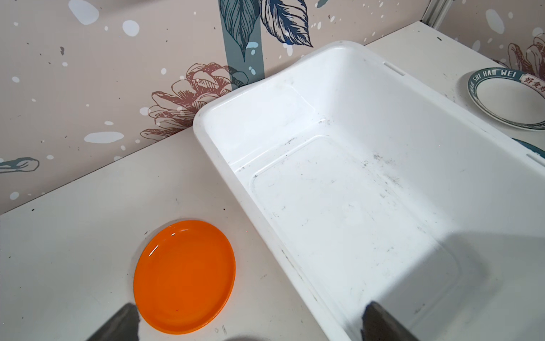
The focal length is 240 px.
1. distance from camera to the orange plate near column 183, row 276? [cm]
35.4 cm.
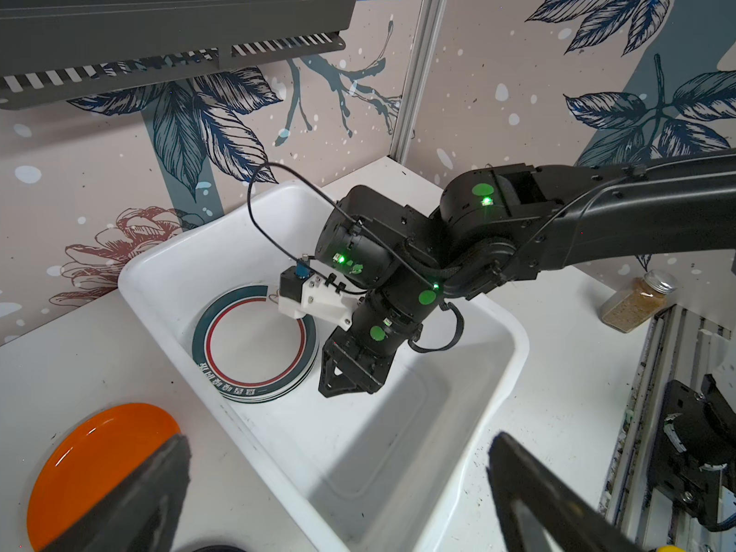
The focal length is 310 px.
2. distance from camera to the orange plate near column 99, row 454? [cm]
34.2 cm.
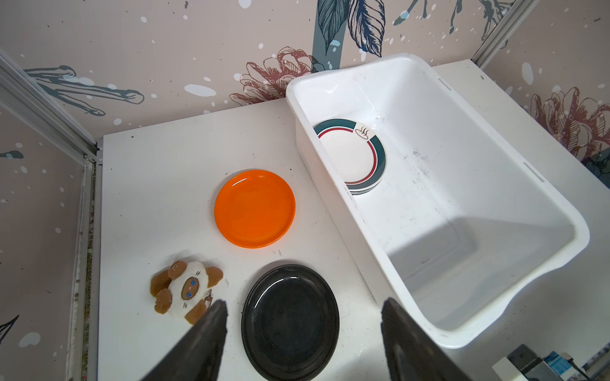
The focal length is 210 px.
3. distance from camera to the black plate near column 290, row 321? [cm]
34.2 cm.
